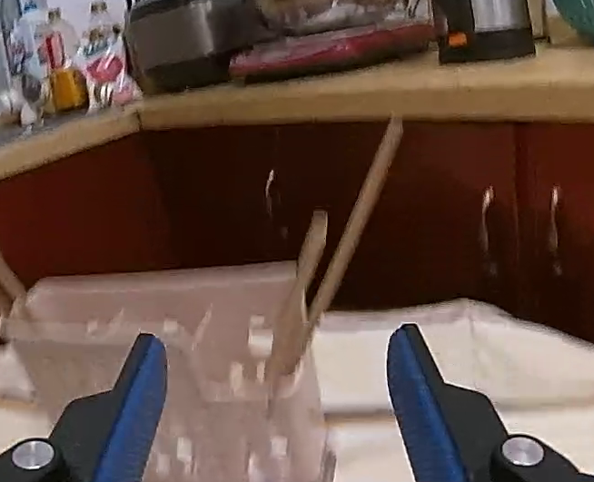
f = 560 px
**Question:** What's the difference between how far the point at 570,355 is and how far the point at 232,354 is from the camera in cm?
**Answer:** 10.8

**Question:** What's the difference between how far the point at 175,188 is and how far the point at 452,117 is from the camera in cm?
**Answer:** 43.5

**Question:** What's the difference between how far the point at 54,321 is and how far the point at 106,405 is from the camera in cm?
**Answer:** 25.7

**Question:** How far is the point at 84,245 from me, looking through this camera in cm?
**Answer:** 96.2

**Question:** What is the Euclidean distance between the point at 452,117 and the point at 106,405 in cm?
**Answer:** 56.8

